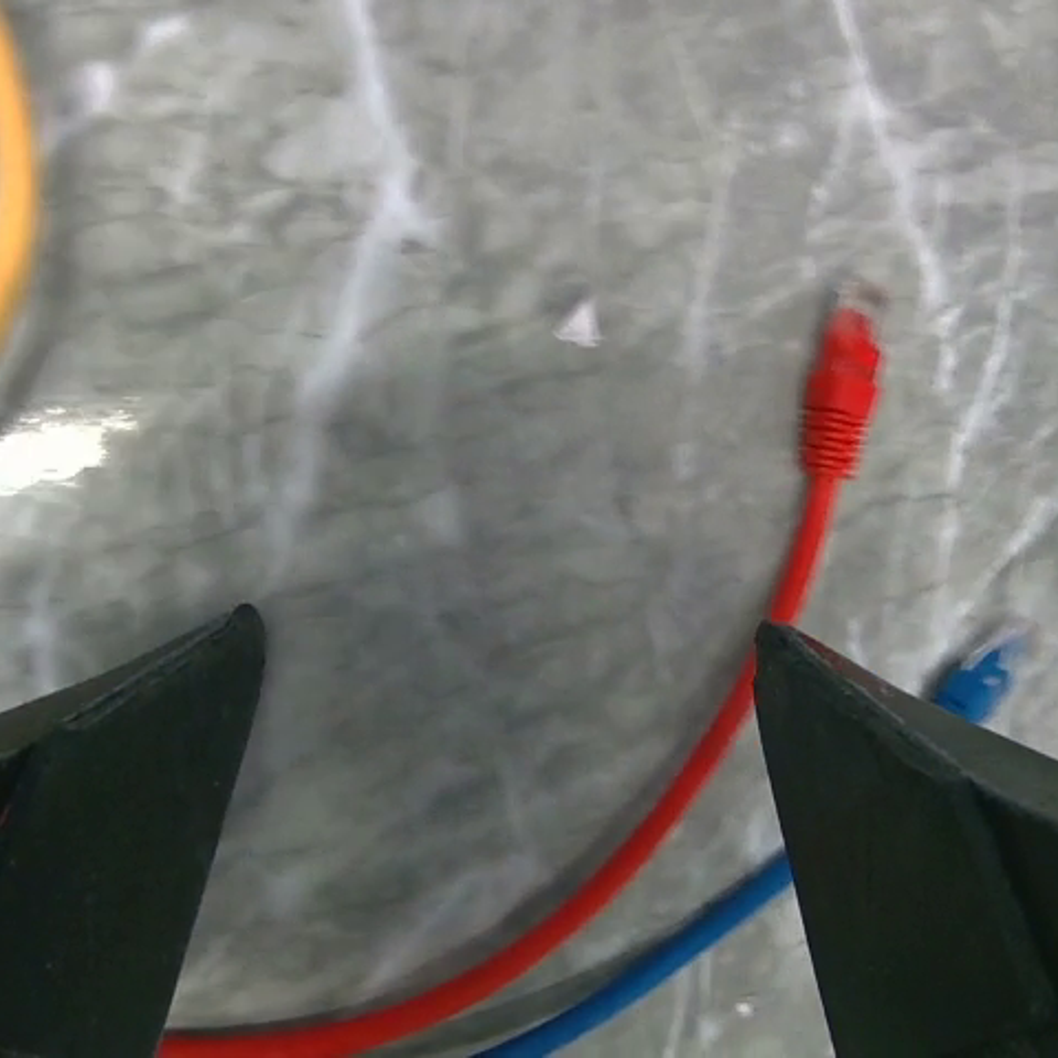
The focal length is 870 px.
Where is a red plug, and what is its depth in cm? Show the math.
Position in the image: (838, 406)
Edges: (809, 377), (876, 385)
Apparent size = √((876 − 809)² + (385 − 377)²) = 67 px
Physical size ≈ 1.5 cm
Distance = focal length × physical size ÷ apparent size = 870 × 1.5 ÷ 67 = 19.5 cm
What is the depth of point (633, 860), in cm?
18.3
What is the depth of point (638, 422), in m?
0.178
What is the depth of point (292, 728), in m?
0.157
